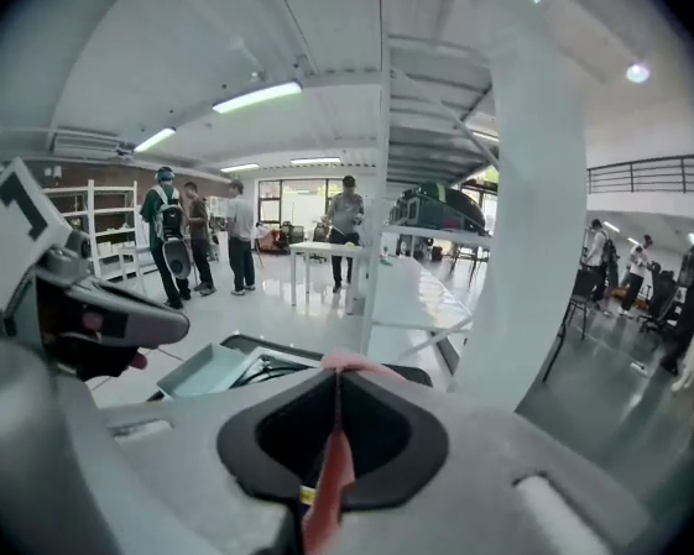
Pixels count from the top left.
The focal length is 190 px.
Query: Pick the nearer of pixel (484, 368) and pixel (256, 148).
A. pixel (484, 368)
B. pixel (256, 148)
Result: A.
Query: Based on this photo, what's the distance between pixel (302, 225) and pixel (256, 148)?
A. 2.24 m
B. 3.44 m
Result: A.
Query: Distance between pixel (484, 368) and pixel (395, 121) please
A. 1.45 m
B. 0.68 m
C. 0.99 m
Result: C.
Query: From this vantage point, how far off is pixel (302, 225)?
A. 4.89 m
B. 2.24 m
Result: A.
